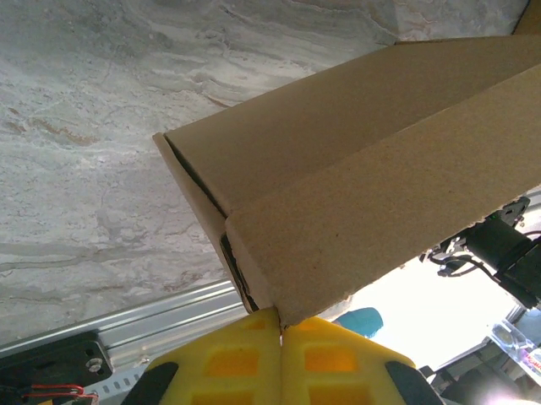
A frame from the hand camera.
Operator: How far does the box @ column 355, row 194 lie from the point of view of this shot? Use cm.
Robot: 10.3
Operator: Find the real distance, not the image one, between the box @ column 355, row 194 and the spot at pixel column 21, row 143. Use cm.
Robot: 20.4
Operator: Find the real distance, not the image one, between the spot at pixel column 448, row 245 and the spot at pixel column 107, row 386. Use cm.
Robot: 46.4
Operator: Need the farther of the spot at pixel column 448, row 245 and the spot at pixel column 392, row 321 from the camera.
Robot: spot at pixel column 392, row 321
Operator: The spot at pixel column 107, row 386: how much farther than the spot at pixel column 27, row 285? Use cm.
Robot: 10.7
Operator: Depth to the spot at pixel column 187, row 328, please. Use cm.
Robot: 35.7
